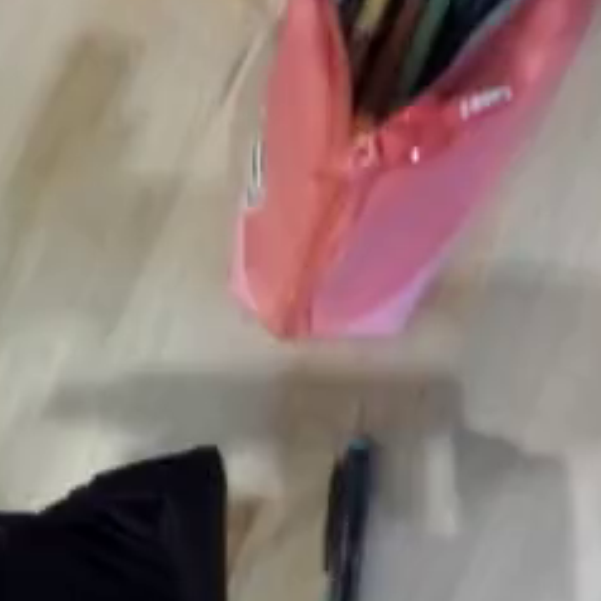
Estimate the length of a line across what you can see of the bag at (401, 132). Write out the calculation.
True size ≈ 9.4 cm
Edges: (265, 106), (513, 154)
Size in the image = √((513 − 265)² + (154 − 106)²) = 253 px
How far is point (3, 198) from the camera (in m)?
0.417
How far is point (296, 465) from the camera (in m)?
0.401
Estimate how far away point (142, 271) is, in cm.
41.1
